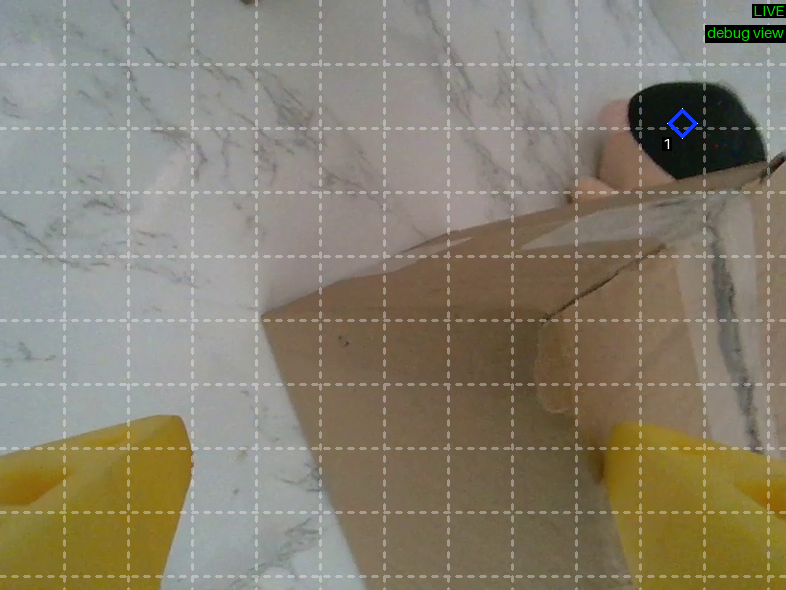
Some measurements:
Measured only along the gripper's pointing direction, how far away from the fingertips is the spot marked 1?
0.271 m

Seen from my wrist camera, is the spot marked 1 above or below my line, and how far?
up 0.014 m

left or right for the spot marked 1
right

